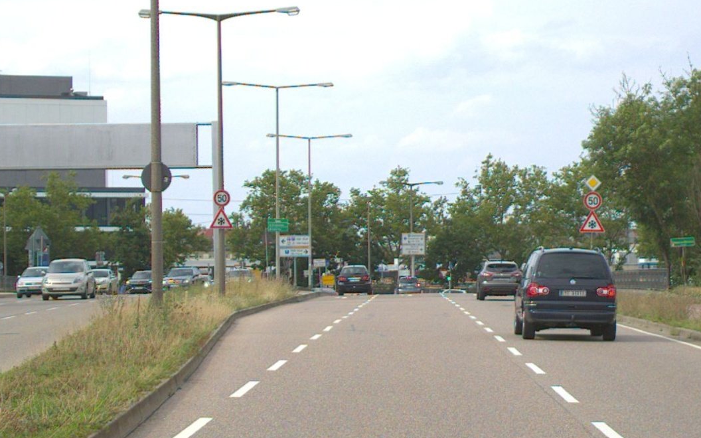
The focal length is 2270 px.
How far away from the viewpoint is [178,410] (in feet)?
70.4

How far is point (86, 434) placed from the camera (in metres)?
15.7

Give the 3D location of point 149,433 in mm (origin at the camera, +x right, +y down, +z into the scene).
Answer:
(-1651, 1751, 18630)

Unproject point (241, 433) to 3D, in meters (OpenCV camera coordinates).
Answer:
(-0.91, 1.78, 19.04)

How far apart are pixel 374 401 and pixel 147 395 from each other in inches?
151

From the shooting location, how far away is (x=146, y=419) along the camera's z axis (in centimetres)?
1892

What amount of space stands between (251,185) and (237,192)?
56cm

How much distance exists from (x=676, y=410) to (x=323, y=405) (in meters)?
3.50

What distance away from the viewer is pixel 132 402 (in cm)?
1861

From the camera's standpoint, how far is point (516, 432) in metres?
19.3

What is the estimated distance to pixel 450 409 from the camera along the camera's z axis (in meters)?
22.1

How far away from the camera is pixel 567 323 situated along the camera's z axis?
42232mm

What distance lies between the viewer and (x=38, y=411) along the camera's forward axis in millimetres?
17463

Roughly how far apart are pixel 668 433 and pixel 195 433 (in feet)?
13.3

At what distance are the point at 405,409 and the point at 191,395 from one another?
2604 millimetres

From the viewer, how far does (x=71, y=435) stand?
51.5 feet

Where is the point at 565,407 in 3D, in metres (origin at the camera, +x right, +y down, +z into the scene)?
(2.14, 1.87, 22.55)
